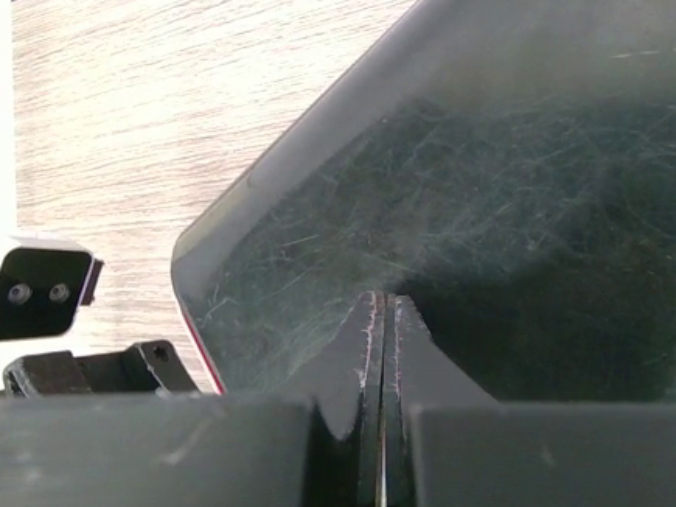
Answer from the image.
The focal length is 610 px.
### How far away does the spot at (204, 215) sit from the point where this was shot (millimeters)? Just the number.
206

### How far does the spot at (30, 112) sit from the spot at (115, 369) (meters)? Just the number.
0.37

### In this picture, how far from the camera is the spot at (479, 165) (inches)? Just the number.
6

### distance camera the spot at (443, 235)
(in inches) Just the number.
6

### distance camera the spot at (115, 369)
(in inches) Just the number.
11

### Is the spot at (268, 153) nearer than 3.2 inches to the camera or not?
nope

